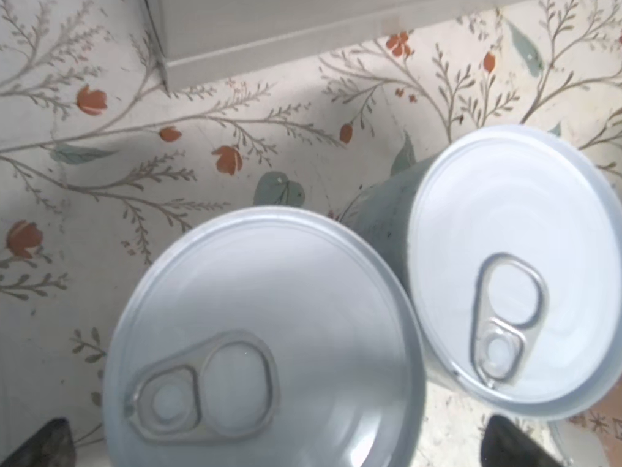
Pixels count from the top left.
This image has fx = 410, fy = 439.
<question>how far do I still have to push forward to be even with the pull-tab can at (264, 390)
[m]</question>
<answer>That'd be 0.006 m.</answer>
